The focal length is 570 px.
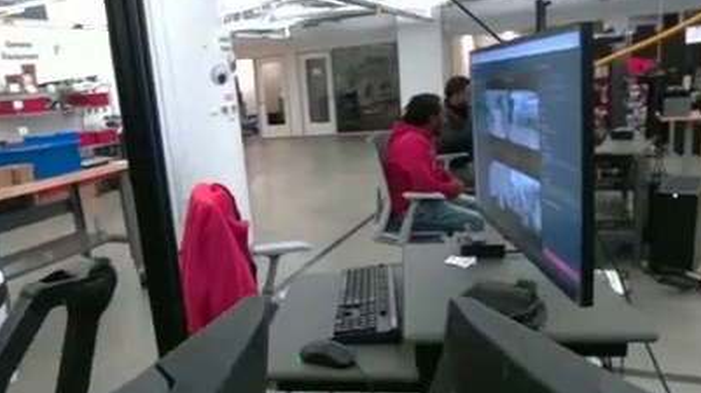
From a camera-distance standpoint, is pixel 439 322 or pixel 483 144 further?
pixel 483 144

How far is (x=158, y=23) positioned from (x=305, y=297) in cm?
353.7

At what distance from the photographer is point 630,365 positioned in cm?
283.5

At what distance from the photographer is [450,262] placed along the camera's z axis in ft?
4.866

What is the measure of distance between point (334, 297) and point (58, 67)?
17.136ft

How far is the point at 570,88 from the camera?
86.3 cm

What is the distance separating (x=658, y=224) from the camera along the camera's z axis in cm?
381.9

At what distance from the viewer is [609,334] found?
1.063 meters

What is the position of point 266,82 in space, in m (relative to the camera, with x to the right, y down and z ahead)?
(-0.834, -1.111, 5.574)

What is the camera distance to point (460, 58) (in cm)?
551.5

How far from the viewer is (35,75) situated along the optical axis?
5.439 meters

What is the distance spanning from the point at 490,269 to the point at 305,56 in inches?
175.92

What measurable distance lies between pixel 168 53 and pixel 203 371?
4.703 meters

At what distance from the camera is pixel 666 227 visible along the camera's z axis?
3.799m

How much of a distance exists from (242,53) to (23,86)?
7.180ft

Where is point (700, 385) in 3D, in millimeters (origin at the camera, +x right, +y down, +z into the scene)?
(1578, 859, 2649)

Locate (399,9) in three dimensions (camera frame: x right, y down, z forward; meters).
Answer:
(0.437, -1.720, 5.358)

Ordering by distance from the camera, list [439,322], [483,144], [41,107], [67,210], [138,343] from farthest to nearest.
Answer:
[41,107], [67,210], [138,343], [483,144], [439,322]

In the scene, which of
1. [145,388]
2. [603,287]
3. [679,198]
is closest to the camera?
[145,388]

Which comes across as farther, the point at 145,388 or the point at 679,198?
the point at 679,198

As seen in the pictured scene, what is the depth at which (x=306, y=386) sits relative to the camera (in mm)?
1126

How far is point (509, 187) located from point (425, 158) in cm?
204.3
